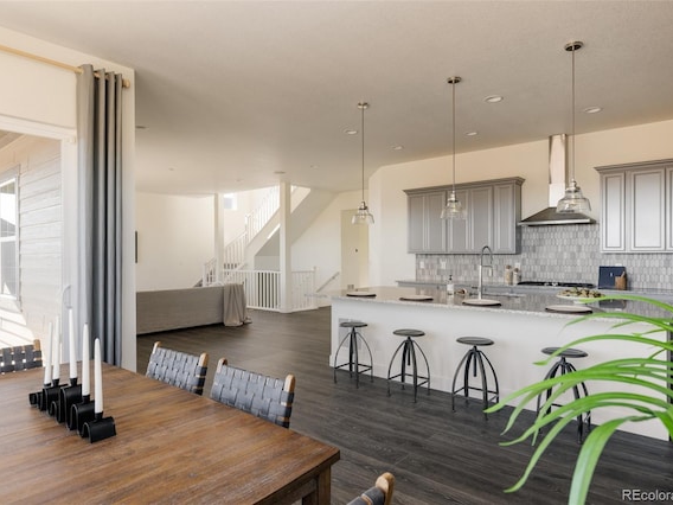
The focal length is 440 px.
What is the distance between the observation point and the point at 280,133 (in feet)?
19.2

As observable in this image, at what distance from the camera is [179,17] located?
9.70 ft

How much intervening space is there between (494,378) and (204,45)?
12.3 ft

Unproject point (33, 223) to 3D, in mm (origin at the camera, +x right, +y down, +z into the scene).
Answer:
(-2819, -270, 4025)

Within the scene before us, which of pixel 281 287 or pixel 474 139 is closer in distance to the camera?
pixel 474 139

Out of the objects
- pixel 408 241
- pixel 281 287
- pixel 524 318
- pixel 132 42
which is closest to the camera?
pixel 132 42

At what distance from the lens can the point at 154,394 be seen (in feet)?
6.12

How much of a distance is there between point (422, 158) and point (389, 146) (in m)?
1.04

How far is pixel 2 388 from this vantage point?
75.3 inches

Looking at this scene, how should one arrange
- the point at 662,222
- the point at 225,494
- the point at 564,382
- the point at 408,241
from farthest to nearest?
the point at 408,241, the point at 662,222, the point at 225,494, the point at 564,382

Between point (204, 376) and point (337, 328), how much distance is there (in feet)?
10.7

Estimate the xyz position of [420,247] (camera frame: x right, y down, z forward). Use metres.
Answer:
(1.34, -0.08, 7.20)

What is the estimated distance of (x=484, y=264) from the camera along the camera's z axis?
684 cm

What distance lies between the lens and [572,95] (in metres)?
4.48

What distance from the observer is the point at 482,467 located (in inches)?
112

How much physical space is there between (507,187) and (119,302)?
5.18 metres

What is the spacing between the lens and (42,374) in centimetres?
215

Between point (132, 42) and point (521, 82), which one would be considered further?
point (521, 82)

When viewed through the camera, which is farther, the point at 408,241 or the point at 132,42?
the point at 408,241

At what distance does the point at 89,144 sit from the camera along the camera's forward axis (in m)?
3.33

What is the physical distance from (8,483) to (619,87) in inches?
205

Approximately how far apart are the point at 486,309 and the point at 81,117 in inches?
140

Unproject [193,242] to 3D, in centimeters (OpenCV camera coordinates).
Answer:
(-421, -30, 1293)
